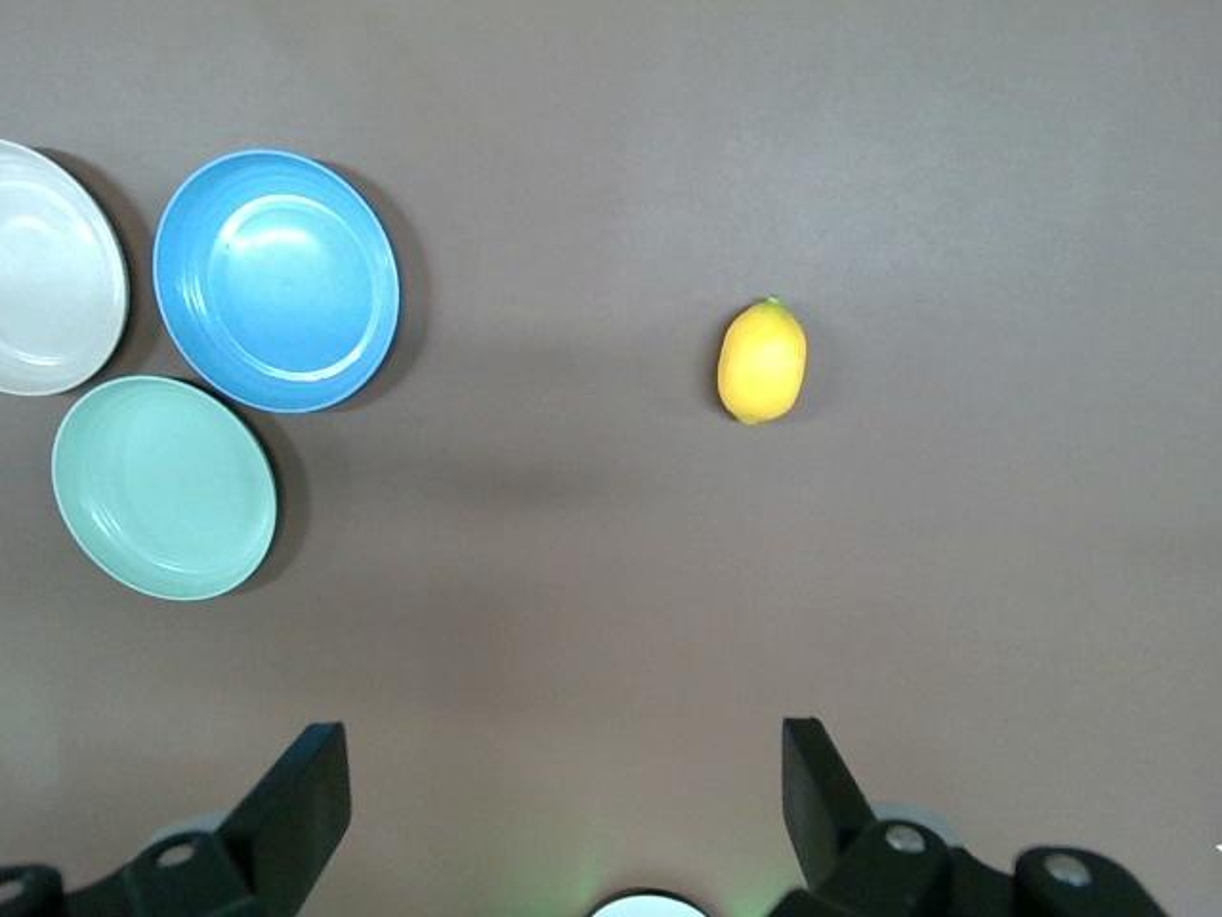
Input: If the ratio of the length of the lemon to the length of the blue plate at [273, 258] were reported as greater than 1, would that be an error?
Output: yes
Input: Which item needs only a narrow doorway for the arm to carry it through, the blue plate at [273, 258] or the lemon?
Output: the lemon
